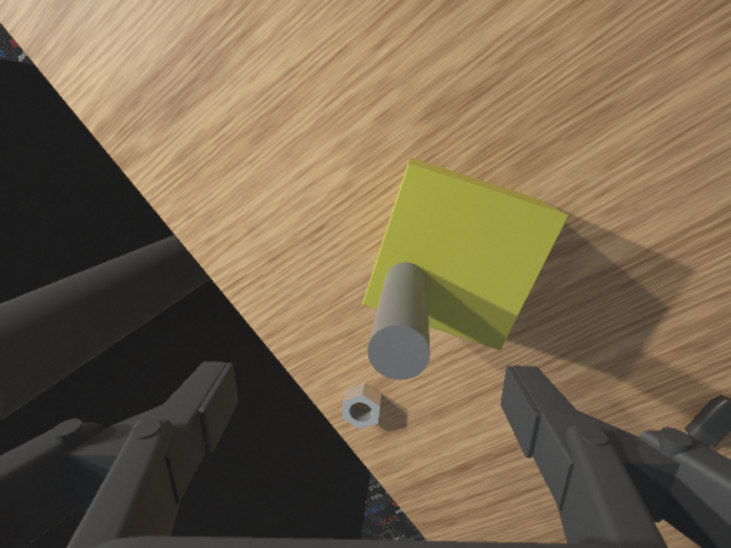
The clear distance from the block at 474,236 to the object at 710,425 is 15.4 cm.
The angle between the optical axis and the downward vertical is 21°.
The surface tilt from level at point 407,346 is 0°.
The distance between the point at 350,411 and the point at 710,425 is 22.8 cm.
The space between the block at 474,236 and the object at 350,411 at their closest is 8.5 cm.
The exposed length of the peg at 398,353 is 6.5 cm.
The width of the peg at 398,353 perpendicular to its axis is 2.0 cm.
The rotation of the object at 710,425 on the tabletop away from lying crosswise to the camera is 69°.
